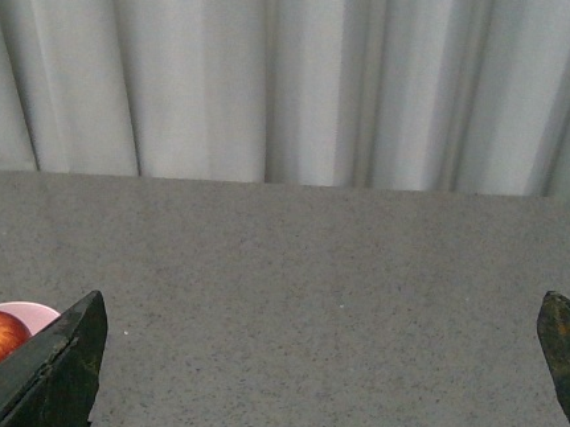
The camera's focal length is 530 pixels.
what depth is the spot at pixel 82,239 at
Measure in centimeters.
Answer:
Around 60.0cm.
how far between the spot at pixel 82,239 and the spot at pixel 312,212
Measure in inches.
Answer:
It's about 10.8in.
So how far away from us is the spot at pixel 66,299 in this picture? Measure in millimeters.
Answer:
About 520mm.
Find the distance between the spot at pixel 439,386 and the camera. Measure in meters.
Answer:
Approximately 0.442m.
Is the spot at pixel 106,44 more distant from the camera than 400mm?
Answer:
Yes
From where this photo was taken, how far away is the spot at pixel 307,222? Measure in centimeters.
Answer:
About 64.0cm.
